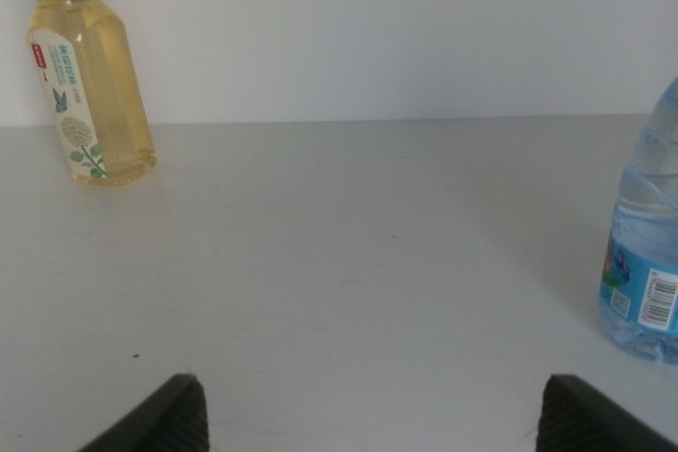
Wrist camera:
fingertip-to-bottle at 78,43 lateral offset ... 7.9 in left
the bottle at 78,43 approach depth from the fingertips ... 15.3 in
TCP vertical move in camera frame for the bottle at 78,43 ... up
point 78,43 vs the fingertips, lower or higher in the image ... higher
